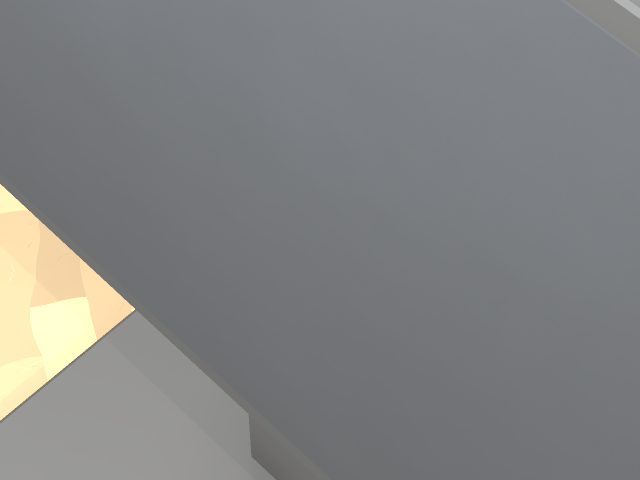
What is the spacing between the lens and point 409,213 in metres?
0.383

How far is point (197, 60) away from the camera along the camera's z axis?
0.417 metres

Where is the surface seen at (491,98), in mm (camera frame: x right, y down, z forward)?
(34, -28, 324)

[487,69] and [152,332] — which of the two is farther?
[152,332]

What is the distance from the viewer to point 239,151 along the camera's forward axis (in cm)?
43.4

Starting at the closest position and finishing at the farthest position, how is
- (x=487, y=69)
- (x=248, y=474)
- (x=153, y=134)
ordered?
(x=487, y=69)
(x=153, y=134)
(x=248, y=474)

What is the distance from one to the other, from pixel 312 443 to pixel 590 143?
0.257 meters

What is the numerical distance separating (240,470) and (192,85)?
248mm

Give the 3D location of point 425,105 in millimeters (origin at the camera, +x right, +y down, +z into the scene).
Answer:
(22, -28, 345)

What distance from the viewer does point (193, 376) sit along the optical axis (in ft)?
2.174

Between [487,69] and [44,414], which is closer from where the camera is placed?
[487,69]

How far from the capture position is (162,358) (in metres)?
0.667

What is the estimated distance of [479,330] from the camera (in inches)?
15.54

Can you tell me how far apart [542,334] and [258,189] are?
102 millimetres

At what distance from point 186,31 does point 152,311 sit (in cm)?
19.1

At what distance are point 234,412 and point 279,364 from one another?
14.1 centimetres

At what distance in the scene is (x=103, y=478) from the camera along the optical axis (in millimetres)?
639

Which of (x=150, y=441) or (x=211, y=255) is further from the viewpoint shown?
(x=150, y=441)

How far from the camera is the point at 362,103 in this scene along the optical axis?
1.199ft

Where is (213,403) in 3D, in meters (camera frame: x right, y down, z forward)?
(-0.043, 0.065, 0.656)

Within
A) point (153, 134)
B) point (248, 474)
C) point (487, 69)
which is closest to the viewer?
point (487, 69)

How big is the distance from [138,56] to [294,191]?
0.197 ft

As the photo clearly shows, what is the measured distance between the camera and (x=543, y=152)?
32.2 centimetres
